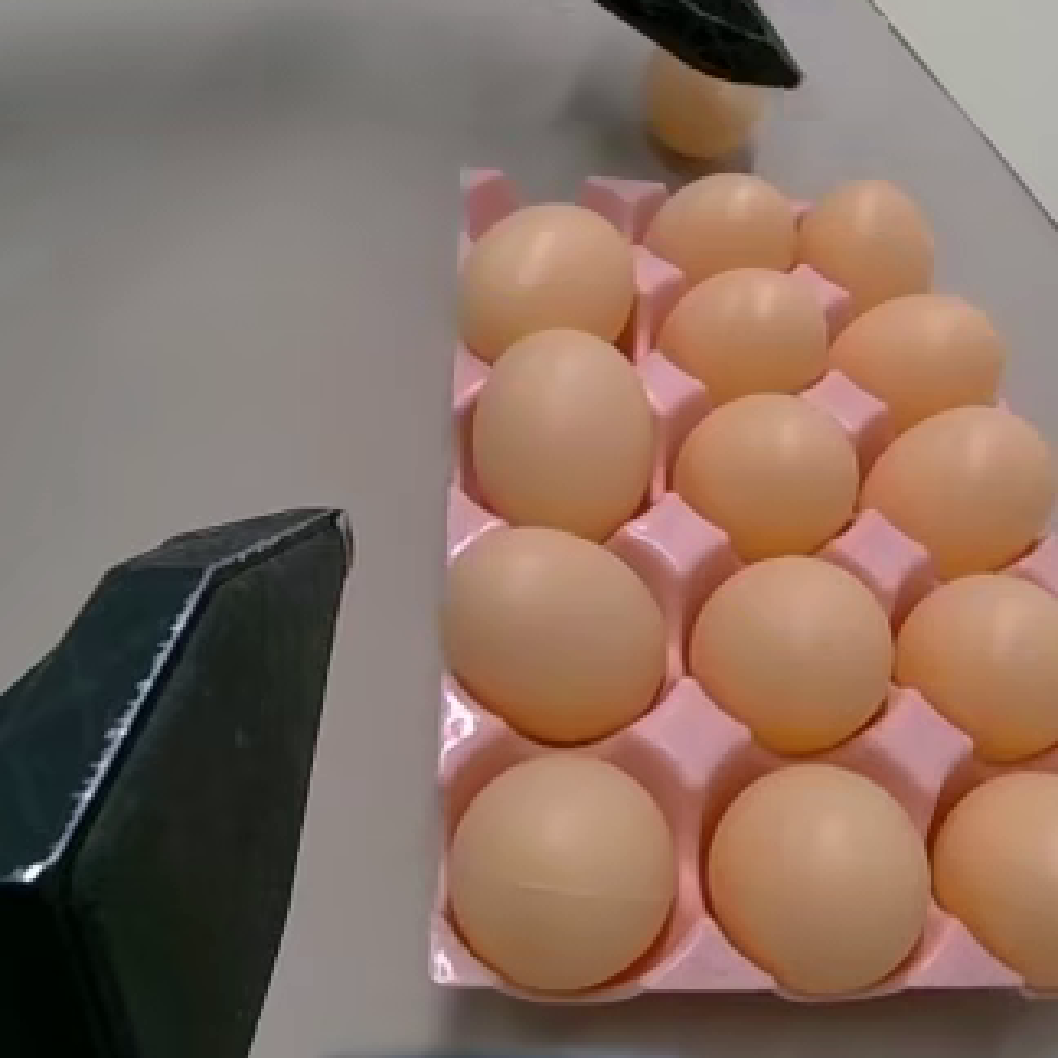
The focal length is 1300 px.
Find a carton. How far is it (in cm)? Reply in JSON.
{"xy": [687, 742], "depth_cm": 23.8}
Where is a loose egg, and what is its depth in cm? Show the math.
Position in the image: (700, 106)
Opposite edges: (646, 94), (749, 136)
Apparent size = √((749 - 646)² + (136 - 94)²) = 111 px
True size ≈ 3.7 cm
Distance = focal length · true size / apparent size = 1300 · 3.7 / 111 = 43.3 cm
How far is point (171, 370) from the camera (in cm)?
32.5
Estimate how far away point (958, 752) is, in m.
0.252
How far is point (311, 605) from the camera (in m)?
0.094
